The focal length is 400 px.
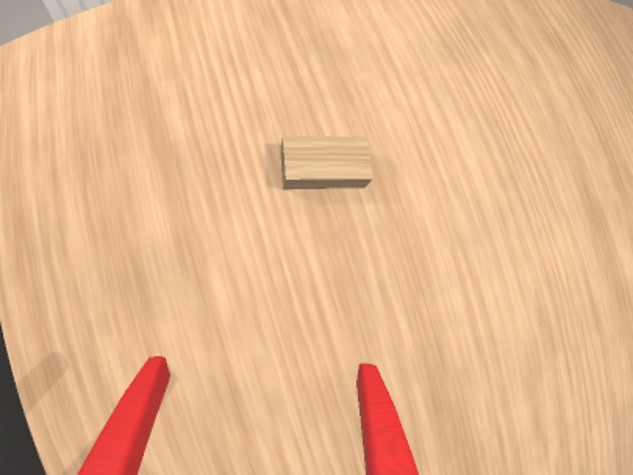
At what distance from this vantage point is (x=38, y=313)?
0.247 m

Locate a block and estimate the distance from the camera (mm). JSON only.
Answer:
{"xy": [325, 163], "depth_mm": 288}

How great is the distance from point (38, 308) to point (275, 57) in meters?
0.286

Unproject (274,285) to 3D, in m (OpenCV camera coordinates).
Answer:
(-0.030, 0.034, 0.285)

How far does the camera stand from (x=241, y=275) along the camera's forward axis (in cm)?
28.2

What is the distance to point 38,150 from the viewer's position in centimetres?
27.3

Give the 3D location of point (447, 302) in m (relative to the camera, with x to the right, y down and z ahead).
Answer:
(0.106, 0.050, 0.306)

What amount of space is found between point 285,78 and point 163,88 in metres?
0.103

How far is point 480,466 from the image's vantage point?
0.282 metres

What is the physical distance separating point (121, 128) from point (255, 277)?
6.51 inches

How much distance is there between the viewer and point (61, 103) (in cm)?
28.5

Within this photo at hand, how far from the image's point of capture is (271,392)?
0.267 metres

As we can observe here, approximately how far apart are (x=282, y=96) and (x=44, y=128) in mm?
207

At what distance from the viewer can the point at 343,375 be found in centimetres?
27.9

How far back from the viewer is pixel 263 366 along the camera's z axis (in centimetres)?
27.1
